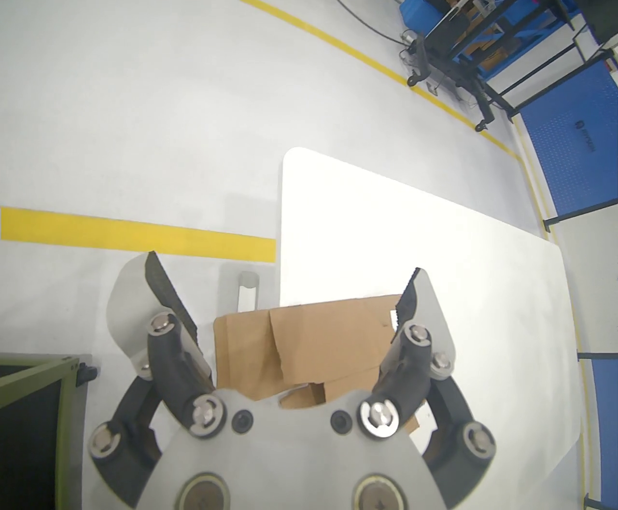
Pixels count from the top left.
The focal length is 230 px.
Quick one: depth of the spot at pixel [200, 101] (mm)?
942 millimetres.

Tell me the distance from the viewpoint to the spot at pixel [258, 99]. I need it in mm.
1076 millimetres.

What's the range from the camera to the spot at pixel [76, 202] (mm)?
682 millimetres.

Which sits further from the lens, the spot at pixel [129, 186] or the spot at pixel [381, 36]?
The spot at pixel [381, 36].

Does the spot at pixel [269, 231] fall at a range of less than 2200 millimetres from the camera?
Yes.

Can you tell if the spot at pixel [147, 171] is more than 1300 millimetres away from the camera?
No.

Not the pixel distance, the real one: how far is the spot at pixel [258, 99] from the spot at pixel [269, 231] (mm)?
662 millimetres.

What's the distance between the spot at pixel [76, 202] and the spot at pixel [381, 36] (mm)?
2429 millimetres.

